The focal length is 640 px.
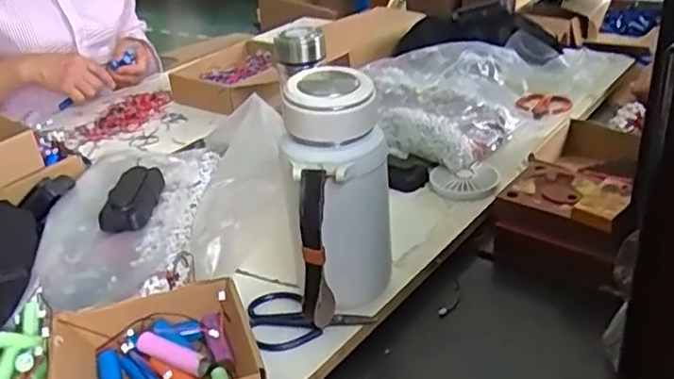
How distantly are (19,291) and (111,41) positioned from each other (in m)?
0.775

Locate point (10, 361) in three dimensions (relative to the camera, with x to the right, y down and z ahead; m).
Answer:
(-0.281, 0.148, 0.553)

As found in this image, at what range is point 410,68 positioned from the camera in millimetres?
1084

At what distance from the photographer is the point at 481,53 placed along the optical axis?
1062 mm

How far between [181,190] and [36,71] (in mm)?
509

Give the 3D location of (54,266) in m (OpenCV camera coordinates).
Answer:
(-0.289, 0.079, 0.656)

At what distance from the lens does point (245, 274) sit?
0.706 metres

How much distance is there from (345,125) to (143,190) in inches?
11.90

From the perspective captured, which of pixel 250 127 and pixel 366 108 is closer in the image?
pixel 366 108

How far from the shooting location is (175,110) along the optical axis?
1147 millimetres

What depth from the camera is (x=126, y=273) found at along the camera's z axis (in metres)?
0.652

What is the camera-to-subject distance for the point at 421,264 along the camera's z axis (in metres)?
0.704

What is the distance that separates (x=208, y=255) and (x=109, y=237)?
0.139 metres

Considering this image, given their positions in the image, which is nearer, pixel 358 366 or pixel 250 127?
pixel 358 366

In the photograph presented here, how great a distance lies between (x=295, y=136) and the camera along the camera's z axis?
1.851 ft

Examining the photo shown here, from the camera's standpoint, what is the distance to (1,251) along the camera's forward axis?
2.015 feet

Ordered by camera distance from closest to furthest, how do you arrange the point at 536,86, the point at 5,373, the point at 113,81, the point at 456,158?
the point at 5,373 → the point at 456,158 → the point at 536,86 → the point at 113,81

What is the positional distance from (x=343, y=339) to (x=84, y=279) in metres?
0.272

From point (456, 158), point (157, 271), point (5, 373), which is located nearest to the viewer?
point (5, 373)

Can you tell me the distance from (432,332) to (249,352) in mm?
190

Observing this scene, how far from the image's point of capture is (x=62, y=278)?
0.648m

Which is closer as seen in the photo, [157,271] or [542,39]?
[157,271]

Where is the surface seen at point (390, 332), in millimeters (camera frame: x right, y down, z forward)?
(54, 144, 644)
